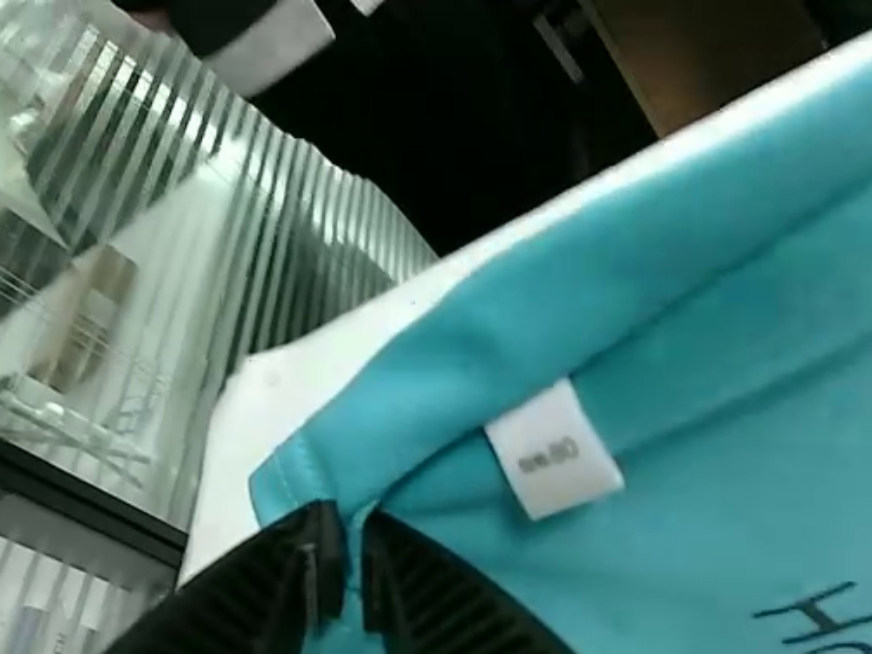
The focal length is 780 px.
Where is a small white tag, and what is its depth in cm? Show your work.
Location: (557, 466)
Edge pixels: (524, 405), (579, 503)
Size in pixels = √((579 - 524)² + (503 - 405)²) = 112 px
Actual size ≈ 2.0 cm
Distance from the camera = focal length · actual size / size in pixels = 780 · 2.0 / 112 = 13.9 cm
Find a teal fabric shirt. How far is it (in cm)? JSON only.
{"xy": [736, 310], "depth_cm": 12.6}
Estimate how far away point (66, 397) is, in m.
0.76
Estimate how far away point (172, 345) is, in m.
0.89
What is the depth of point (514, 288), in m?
0.13
